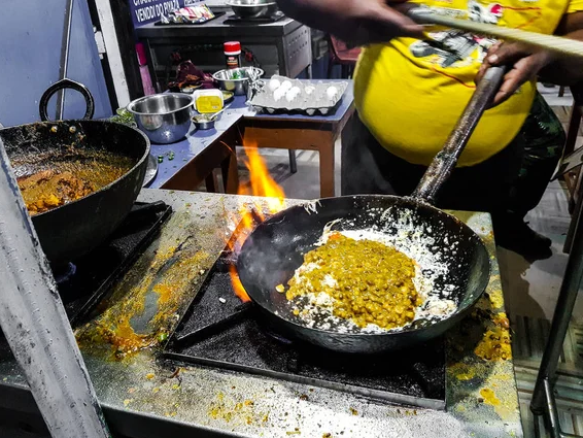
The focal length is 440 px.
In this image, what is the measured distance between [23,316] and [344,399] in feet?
1.71

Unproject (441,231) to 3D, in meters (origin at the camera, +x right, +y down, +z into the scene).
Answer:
(0.36, 0.03, 1.08)

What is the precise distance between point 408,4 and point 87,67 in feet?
8.68

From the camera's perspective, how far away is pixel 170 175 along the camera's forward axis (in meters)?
2.11

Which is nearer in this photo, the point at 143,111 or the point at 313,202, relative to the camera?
the point at 313,202

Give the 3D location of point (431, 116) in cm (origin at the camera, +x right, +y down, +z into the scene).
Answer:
(46, -34, 146)

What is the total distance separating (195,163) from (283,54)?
1705 millimetres

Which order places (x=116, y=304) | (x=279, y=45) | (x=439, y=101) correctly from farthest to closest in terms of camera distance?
(x=279, y=45)
(x=439, y=101)
(x=116, y=304)

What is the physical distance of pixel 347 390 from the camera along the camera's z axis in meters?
0.79

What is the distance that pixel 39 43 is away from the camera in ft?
9.04

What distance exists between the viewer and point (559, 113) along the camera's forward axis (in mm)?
4652

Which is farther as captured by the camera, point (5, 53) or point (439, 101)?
point (5, 53)

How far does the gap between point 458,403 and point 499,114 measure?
1.01 metres

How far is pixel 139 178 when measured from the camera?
101 centimetres

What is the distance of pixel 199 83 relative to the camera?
3326 mm

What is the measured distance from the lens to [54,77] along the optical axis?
9.52 feet

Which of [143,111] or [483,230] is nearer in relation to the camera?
[483,230]

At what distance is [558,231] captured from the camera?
9.73 ft

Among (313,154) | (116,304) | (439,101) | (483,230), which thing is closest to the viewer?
(116,304)

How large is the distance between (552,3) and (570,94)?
4.77 meters

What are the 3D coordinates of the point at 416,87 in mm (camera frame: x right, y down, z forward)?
(405, -427, 1432)

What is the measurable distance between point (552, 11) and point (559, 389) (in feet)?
4.92

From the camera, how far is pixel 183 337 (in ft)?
2.81
